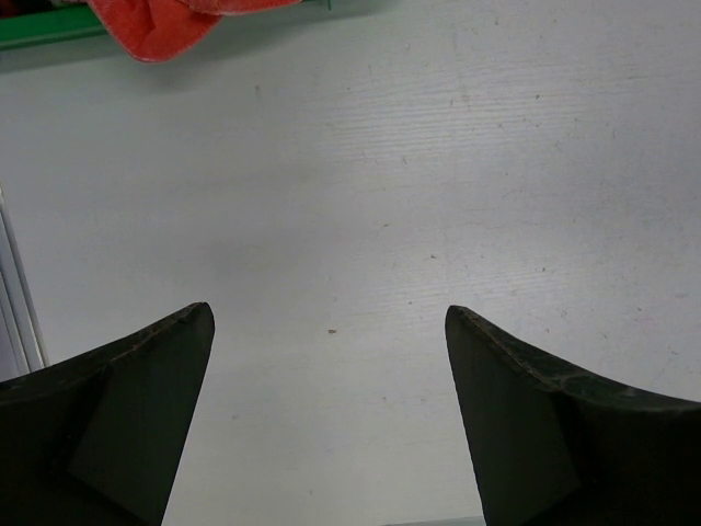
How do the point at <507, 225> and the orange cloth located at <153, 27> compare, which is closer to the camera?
The orange cloth located at <153, 27> is closer.
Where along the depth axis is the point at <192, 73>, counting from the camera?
The camera is 320 mm from the point at <192, 73>.
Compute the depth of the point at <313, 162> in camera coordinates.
It's 336 mm away.
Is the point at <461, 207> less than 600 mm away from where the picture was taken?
Yes
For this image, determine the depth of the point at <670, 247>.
354 mm, roughly.
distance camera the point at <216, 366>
About 377 mm.
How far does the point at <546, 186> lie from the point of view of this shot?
Estimated at 341 mm.
